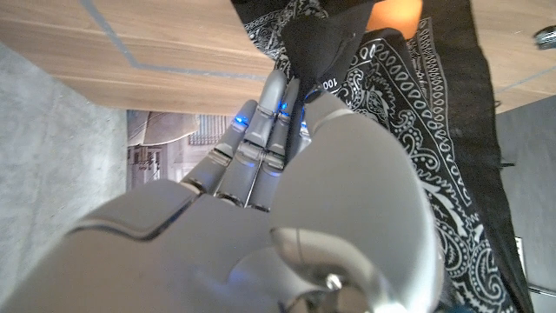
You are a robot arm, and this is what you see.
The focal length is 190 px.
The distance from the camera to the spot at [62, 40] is 38 centimeters.
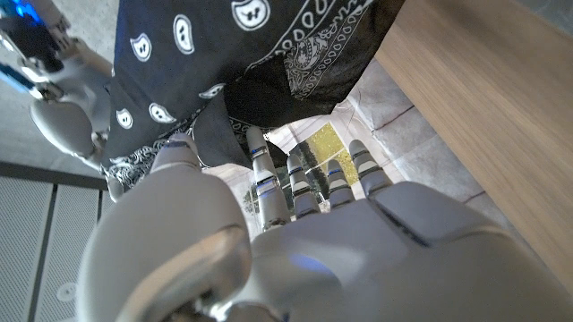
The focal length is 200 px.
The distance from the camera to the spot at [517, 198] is 26 centimeters.
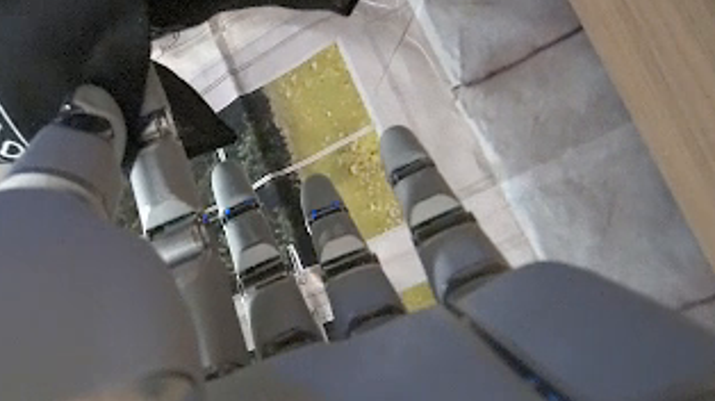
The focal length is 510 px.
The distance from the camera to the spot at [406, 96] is 43 centimeters.
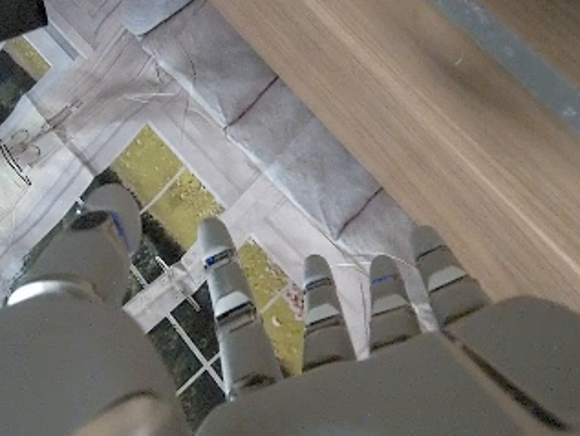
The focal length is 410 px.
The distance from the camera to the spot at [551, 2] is 18 centimeters.
